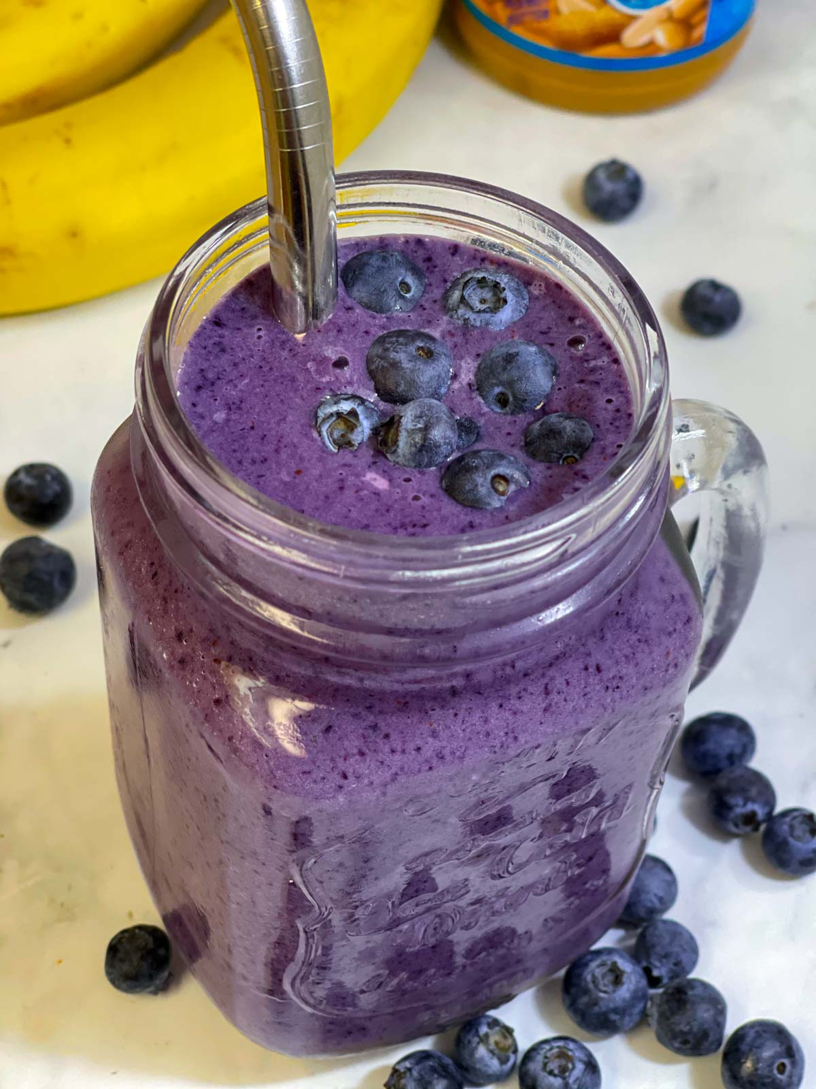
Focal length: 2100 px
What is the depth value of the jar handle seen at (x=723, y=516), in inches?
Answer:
13.6 inches.
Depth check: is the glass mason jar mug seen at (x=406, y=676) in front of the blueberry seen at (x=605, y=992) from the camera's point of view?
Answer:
Yes.
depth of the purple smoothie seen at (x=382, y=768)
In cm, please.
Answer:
27.5 centimeters.
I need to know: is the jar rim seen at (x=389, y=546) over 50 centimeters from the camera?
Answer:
No.
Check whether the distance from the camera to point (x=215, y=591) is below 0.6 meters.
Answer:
Yes.
